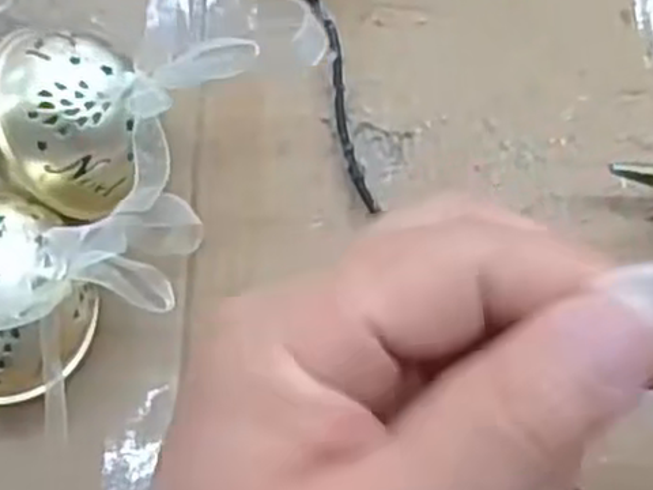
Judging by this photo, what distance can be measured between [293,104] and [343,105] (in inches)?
0.71

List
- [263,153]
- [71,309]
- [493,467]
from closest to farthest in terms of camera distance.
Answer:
[493,467] → [71,309] → [263,153]

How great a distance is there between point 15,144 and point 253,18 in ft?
0.368

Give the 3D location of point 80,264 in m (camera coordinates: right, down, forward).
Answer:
(-0.066, 0.005, 0.256)

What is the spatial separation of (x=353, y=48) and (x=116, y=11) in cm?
8.9

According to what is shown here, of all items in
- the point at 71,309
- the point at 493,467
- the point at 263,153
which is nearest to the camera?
the point at 493,467

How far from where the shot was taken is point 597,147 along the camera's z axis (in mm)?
327

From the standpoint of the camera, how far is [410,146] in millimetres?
327

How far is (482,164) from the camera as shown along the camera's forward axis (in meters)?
0.324

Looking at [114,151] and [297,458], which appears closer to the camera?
[297,458]

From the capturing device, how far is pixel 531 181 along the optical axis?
320 millimetres

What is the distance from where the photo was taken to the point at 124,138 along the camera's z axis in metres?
0.280

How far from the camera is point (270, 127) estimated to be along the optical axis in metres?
0.330

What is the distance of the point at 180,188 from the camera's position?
1.047 ft

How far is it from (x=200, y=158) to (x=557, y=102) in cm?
12.8

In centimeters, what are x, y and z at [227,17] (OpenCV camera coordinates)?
(-3.6, -8.4, 34.8)

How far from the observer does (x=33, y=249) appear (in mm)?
256

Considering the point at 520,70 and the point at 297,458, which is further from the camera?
the point at 520,70

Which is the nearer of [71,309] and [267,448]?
[267,448]

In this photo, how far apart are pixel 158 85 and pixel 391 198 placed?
86 mm

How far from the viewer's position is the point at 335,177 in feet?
1.057

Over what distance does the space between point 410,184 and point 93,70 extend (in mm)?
111

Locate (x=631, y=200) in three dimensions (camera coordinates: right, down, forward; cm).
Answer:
(10.4, -1.5, 31.9)
